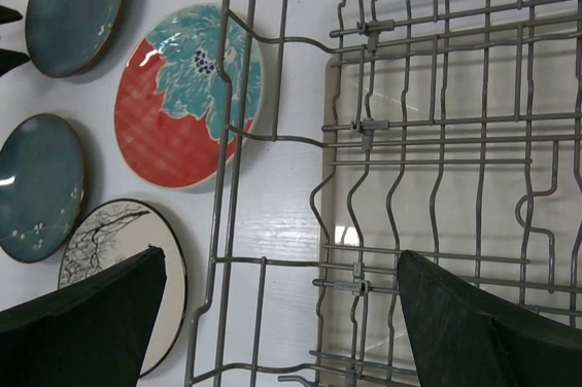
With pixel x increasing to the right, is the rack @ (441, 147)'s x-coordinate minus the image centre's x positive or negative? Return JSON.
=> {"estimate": "positive"}
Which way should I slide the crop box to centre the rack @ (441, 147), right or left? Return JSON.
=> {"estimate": "right"}
